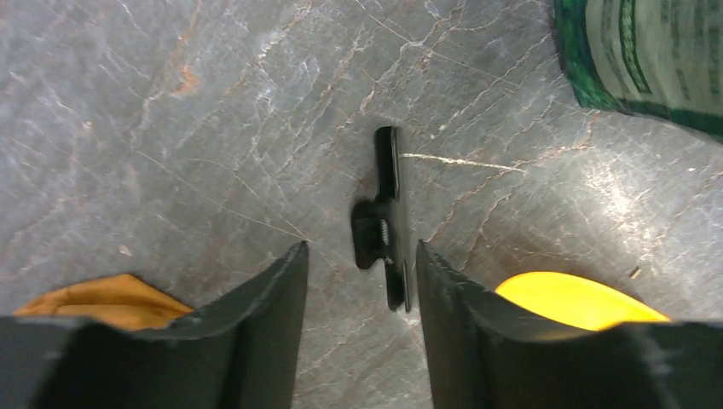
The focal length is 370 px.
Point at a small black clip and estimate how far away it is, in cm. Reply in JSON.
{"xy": [388, 217], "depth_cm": 20.2}
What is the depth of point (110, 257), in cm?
25.8
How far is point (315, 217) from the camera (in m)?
0.222
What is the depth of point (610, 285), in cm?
19.7
